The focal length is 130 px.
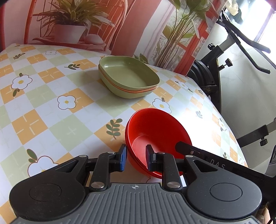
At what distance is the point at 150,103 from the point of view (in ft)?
1.11

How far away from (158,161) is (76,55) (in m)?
0.42

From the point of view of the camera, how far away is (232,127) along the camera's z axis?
0.86 m

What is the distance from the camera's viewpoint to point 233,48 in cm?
74.2

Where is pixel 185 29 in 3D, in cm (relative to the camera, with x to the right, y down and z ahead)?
(27.2, -47.0, 54.2)

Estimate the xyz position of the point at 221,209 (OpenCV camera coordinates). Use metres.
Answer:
(0.038, 0.040, 0.035)

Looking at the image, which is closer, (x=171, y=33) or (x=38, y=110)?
(x=38, y=110)

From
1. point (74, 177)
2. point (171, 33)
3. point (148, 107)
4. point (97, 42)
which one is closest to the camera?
point (74, 177)

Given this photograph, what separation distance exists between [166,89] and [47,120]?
36.2cm

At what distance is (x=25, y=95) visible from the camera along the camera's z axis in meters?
0.20

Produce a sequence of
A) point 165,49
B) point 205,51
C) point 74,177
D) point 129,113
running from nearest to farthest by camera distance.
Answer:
point 74,177 → point 129,113 → point 165,49 → point 205,51

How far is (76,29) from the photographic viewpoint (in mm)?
412

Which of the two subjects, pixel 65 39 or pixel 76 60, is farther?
pixel 65 39

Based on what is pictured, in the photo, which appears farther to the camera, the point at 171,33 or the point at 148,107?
the point at 171,33

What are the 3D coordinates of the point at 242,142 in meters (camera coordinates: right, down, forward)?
(0.657, 0.161, 0.571)

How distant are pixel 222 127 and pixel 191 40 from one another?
1.699 feet

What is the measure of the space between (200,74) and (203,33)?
304 mm

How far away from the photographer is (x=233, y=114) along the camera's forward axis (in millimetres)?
844

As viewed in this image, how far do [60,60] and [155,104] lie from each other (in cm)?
31.1

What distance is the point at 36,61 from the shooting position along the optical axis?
0.884 ft

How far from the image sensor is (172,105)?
0.38 m

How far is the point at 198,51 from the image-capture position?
2.209ft

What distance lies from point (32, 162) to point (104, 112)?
0.556 ft
